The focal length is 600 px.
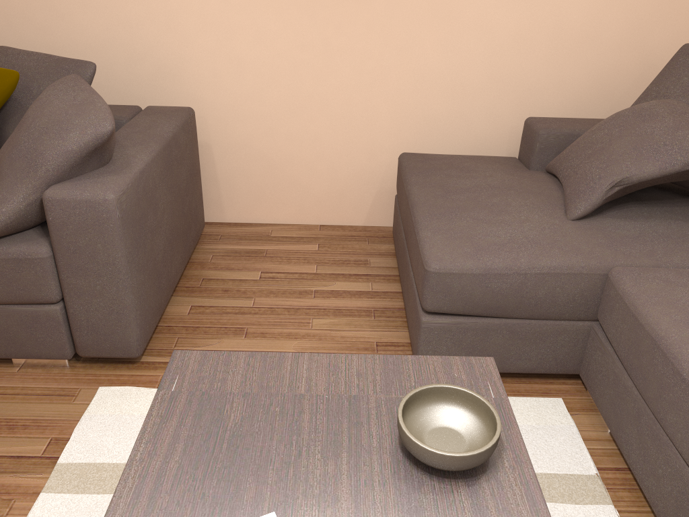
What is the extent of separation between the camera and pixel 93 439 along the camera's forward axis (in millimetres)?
2037

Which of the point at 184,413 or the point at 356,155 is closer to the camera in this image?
the point at 184,413

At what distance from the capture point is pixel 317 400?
1429mm

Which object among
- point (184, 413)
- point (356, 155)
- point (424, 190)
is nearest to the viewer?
point (184, 413)

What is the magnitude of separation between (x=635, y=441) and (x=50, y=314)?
2.09 m

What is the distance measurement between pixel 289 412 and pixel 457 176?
5.64 ft

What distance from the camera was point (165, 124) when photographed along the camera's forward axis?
2794 mm

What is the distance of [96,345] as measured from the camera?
2.31 metres

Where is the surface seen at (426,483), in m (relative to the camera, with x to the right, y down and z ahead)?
(0.17, 0.46, 1.22)

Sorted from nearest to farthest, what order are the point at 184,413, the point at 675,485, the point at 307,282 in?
1. the point at 184,413
2. the point at 675,485
3. the point at 307,282

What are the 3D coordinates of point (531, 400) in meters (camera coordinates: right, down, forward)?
(0.71, 0.54, 2.28)

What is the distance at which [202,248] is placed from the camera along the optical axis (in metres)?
3.33

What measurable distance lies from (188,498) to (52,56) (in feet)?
7.43

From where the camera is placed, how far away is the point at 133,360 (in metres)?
2.44

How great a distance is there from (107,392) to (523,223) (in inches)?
67.8

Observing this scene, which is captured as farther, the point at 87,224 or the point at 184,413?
the point at 87,224

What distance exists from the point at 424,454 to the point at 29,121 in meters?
1.88

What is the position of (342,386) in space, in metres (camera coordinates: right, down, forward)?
(-0.01, 0.32, 1.48)

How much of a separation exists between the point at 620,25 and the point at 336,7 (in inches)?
58.7

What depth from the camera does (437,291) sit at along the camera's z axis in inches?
85.5

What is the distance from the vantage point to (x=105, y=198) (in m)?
2.03

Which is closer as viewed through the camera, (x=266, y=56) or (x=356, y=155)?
(x=266, y=56)

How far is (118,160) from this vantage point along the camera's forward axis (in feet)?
7.62
